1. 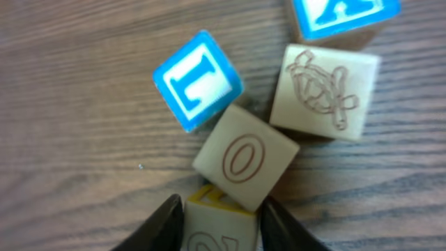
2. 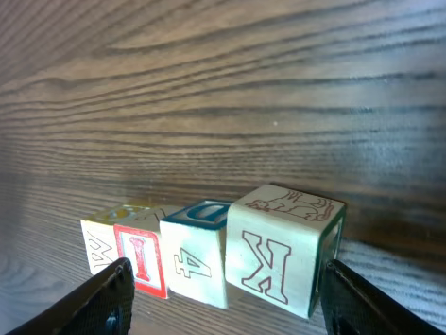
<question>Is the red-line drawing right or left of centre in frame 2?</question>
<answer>Right.</answer>
